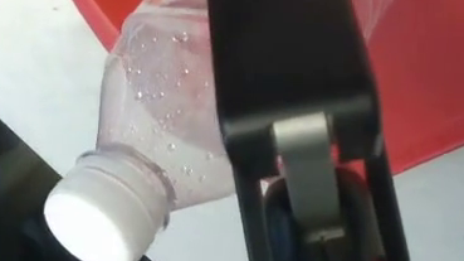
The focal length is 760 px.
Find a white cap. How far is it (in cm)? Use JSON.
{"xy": [106, 211], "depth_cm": 21.0}
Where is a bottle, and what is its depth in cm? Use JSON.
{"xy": [159, 160], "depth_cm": 22.4}
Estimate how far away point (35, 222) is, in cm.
179.0
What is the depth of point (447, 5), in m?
0.367
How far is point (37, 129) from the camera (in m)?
0.622
